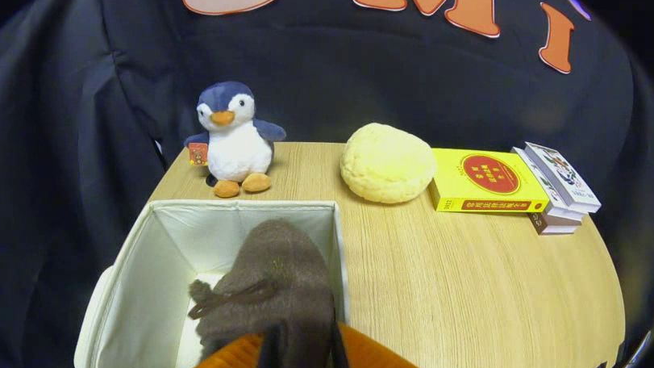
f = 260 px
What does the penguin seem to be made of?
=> It seems to be made of soft plush fabric.
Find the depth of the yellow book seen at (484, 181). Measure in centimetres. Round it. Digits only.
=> 47
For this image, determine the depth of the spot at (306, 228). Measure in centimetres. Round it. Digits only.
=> 24
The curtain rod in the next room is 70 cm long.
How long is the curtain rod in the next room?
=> The curtain rod in the next room is 70 cm long.
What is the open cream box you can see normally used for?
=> It is normally used for storing and organising things.
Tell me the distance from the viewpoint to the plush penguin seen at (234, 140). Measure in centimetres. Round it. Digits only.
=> 42
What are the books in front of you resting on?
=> A light wood-grain table
